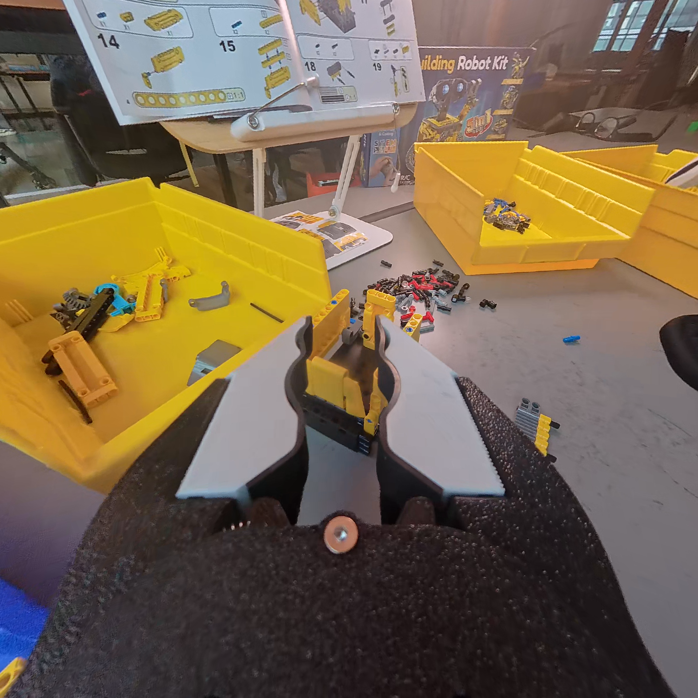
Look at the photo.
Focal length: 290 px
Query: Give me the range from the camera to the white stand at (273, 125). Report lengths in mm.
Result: 282 mm
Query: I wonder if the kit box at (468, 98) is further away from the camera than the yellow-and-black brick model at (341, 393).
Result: Yep
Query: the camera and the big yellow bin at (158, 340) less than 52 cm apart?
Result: Yep
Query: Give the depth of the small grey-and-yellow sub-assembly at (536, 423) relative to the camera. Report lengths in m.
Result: 0.23 m
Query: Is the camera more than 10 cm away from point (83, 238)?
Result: Yep
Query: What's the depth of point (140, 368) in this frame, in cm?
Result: 27 cm
